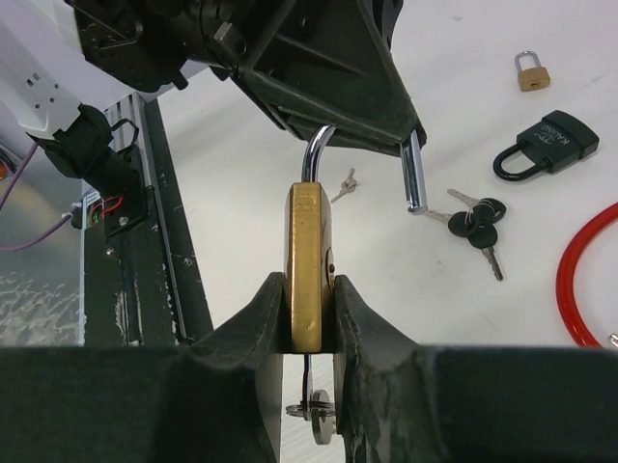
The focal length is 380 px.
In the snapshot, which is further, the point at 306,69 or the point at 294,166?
the point at 294,166

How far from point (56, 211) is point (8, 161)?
263mm

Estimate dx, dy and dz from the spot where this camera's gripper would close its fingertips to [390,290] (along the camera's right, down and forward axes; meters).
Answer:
(0.076, 0.034, 0.214)

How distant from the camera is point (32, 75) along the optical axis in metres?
0.426

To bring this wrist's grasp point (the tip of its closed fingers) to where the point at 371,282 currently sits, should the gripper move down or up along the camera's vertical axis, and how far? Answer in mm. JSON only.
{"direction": "down", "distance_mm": 27}

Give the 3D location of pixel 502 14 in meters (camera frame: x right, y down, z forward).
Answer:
(0.272, -0.316, 0.534)

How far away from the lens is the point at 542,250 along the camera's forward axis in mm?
335

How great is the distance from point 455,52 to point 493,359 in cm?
58.8

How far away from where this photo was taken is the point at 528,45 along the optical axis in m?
0.483

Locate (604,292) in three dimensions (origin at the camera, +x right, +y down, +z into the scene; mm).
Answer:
(235, 46, 300)

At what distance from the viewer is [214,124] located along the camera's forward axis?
2.058ft

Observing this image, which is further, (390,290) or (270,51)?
(390,290)

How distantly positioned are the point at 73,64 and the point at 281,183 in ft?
1.799

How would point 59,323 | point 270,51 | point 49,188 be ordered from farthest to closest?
point 49,188 → point 59,323 → point 270,51

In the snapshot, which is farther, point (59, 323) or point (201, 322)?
point (59, 323)

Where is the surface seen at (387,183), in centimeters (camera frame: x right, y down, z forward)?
(8.7, -6.0, 43.6)

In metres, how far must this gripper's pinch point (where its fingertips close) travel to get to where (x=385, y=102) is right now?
0.078

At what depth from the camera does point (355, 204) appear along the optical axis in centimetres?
43.5

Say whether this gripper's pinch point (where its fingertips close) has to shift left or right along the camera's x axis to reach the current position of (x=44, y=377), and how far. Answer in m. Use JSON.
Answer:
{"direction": "left", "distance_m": 0.023}

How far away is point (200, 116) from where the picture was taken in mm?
659

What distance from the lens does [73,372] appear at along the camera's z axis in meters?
0.033

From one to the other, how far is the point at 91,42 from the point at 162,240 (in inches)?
11.50

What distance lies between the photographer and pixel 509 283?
32.9cm

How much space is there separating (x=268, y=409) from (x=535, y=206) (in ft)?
1.219

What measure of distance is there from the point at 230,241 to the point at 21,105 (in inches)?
11.26

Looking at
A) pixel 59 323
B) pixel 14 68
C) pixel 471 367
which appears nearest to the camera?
pixel 471 367

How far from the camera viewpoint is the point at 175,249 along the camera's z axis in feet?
1.654
